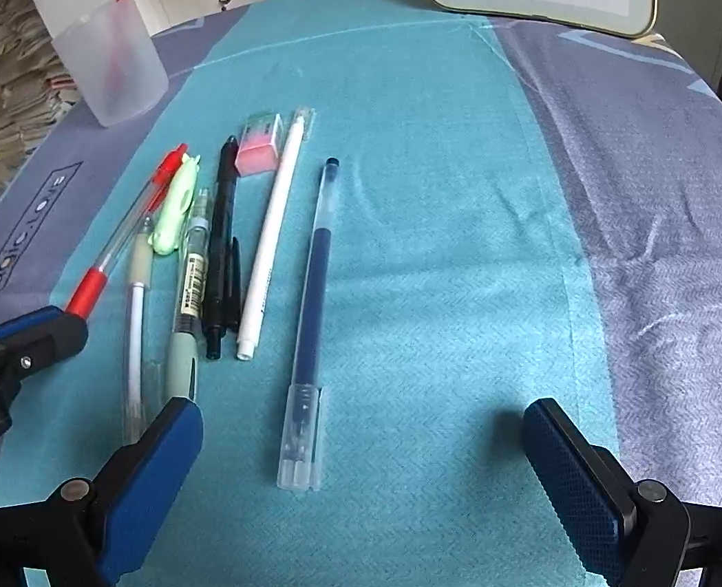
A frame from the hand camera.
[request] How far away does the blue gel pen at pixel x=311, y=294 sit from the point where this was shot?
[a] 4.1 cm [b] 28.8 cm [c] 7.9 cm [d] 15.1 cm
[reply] [d] 15.1 cm
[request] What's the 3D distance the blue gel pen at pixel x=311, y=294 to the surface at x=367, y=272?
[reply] 2.2 cm
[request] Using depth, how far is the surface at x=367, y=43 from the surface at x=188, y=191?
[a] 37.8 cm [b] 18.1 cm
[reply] [b] 18.1 cm
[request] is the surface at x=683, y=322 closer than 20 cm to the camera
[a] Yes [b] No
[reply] [a] Yes
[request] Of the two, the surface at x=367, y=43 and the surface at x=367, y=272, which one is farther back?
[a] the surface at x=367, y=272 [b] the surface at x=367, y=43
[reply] [b] the surface at x=367, y=43
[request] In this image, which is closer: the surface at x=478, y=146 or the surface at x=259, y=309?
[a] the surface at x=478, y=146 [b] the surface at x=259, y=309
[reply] [b] the surface at x=259, y=309
